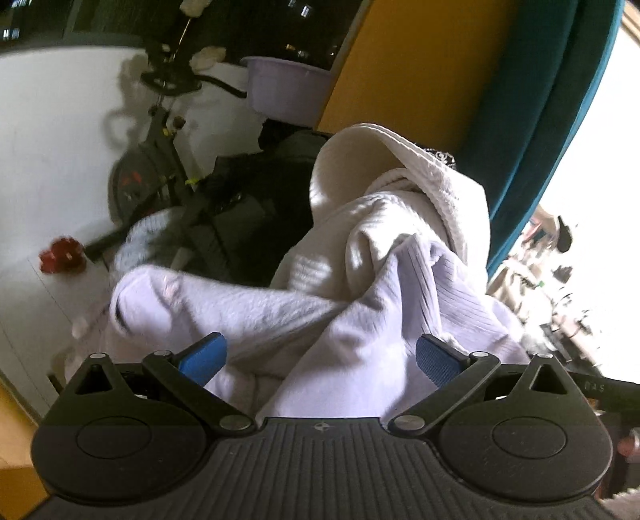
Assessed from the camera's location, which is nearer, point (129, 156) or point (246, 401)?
point (246, 401)

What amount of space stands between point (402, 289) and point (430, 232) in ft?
0.183

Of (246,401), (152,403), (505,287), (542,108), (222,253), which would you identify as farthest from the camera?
(505,287)

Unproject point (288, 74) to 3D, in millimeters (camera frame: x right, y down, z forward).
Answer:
(-87, -500, 669)

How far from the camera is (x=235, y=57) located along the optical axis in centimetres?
101.9

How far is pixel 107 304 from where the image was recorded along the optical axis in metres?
0.271

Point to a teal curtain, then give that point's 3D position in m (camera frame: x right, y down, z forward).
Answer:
(540, 120), at (0.309, -0.202, 0.297)

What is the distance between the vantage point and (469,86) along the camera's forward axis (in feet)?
1.193

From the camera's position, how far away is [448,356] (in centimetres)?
10.2

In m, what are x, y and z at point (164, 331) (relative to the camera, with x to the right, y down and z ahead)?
(-0.110, 0.048, 0.185)

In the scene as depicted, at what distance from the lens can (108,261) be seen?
104.3 centimetres

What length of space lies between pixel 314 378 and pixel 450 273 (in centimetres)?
11.3

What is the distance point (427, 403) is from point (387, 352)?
0.101 metres

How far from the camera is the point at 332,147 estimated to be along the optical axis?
0.790 ft

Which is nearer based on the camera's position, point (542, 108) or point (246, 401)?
point (246, 401)

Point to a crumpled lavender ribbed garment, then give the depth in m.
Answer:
(360, 320), 0.167 m

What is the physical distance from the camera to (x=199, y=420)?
0.198ft

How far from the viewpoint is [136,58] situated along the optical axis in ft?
2.771

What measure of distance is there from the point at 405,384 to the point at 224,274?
0.540 ft
